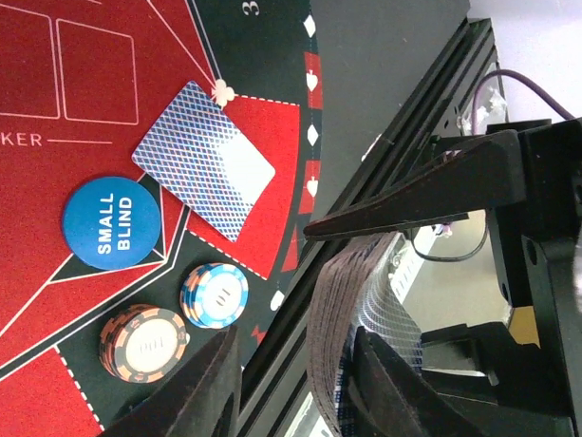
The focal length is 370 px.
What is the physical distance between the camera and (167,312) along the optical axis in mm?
202

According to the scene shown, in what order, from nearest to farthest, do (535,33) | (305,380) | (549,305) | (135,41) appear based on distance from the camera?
(549,305), (135,41), (305,380), (535,33)

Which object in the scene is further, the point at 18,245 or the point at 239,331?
the point at 239,331

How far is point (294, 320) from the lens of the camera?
307 millimetres

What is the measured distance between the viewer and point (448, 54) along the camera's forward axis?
0.51m

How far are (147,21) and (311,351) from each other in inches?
7.63

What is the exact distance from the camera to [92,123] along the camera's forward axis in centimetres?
18.5

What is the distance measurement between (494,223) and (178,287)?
172 mm

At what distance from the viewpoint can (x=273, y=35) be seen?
26.5cm

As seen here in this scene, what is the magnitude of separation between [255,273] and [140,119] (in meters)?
0.13

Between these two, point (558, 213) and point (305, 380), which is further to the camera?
point (305, 380)

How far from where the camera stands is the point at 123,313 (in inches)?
7.70

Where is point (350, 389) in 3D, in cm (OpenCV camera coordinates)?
(1.5, 4.2, 9.2)

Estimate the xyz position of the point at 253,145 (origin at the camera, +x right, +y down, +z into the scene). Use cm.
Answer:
(-2.5, -5.0, 25.7)

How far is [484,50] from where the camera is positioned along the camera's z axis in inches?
22.50

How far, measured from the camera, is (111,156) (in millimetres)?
192

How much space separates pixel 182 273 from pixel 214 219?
3.8 cm

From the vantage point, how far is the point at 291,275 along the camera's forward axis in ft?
0.96

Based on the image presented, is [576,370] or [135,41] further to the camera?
[135,41]

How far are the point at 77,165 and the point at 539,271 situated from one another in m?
0.20

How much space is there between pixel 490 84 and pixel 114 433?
0.67 metres

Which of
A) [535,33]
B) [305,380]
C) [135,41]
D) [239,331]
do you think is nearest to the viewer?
[135,41]

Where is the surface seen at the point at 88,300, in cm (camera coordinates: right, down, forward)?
(-10.3, 4.2, 18.9)
